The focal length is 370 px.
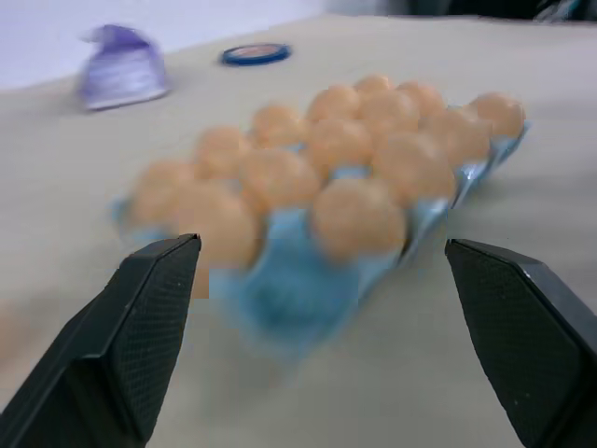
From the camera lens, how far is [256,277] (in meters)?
0.15

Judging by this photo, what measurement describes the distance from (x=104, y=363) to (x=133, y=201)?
5.43 inches

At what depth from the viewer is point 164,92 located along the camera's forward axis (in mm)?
481

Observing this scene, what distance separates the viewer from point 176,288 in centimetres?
8.5

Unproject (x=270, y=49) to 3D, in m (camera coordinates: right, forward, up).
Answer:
(-0.048, 0.622, 0.299)

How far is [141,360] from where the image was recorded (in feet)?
0.22

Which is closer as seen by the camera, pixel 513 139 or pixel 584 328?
pixel 584 328

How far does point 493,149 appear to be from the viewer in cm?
22.3

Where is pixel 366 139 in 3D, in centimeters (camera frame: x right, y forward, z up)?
(3.9, 21.1, 4.9)

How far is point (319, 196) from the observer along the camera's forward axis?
6.66 inches

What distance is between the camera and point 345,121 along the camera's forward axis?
21.1 cm

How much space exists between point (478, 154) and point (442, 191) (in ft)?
0.17

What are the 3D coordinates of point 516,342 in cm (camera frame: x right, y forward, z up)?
(4.3, 7.2, -2.3)

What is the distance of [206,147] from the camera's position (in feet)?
0.63

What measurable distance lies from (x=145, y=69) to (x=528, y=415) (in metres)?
0.49

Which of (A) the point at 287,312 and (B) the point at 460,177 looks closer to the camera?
(A) the point at 287,312

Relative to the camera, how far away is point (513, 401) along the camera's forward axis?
0.07 meters

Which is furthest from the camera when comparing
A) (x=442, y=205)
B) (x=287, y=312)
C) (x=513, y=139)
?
(x=513, y=139)

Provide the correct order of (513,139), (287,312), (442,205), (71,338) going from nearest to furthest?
(71,338) < (287,312) < (442,205) < (513,139)

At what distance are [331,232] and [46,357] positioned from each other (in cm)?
11.0

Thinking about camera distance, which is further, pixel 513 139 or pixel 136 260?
pixel 513 139

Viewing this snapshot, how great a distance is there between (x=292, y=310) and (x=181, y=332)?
0.189 feet

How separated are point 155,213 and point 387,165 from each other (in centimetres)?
11.7
